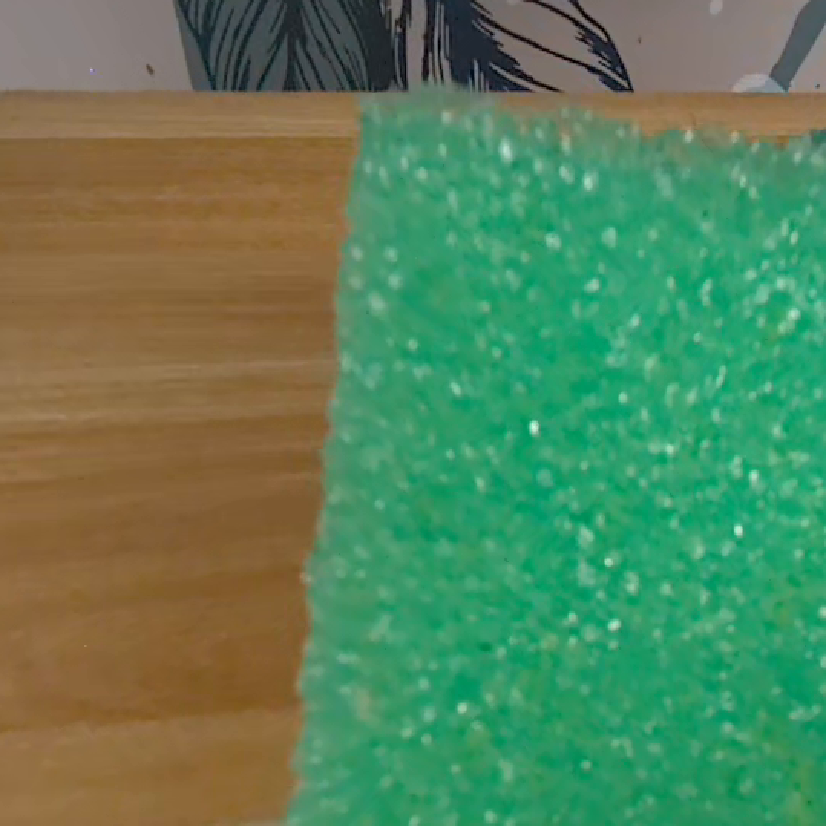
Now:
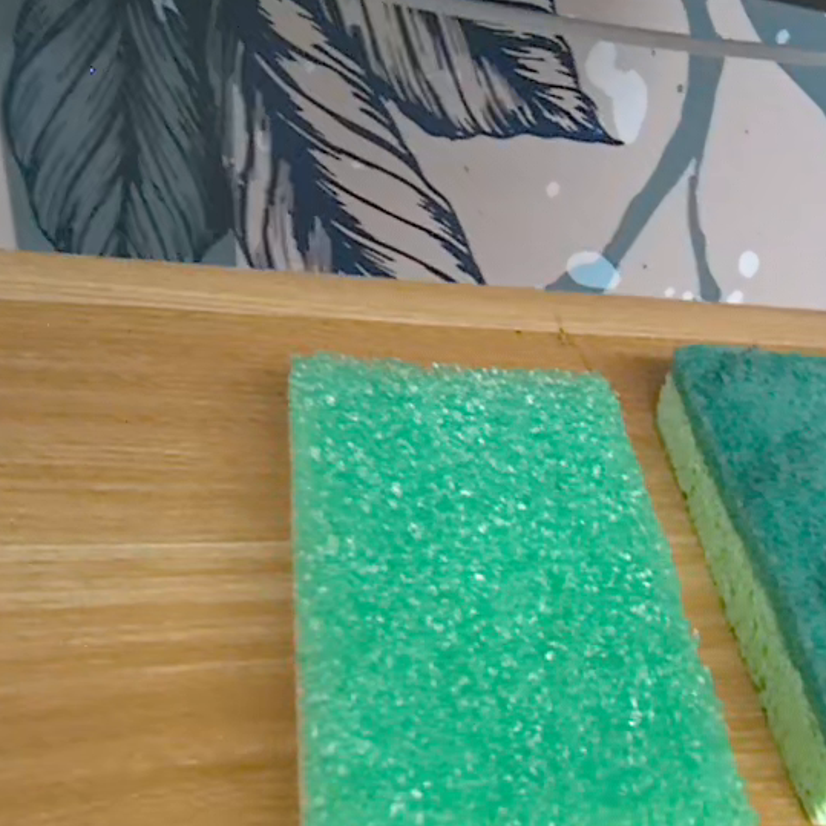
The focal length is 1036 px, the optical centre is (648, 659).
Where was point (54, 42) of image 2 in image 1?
out of view
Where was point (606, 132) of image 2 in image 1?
out of view
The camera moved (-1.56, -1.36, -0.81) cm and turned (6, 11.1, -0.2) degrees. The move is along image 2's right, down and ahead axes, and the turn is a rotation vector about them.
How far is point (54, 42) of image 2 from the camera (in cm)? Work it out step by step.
In image 1: out of view, so can't triangulate
Depth ~ 38.0 cm
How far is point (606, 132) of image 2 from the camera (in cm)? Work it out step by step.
In image 1: out of view, so can't triangulate
Depth ~ 48.0 cm
